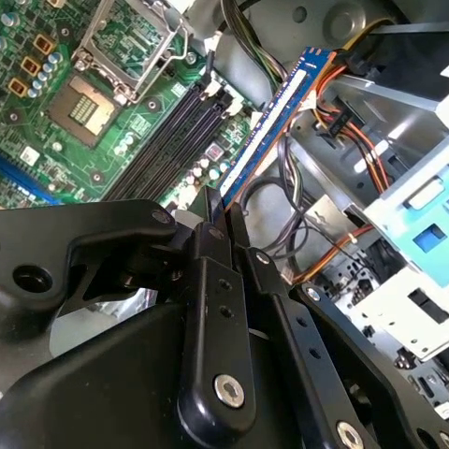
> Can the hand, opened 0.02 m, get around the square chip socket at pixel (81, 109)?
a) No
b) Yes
a
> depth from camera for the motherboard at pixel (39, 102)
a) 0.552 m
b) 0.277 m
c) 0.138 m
b
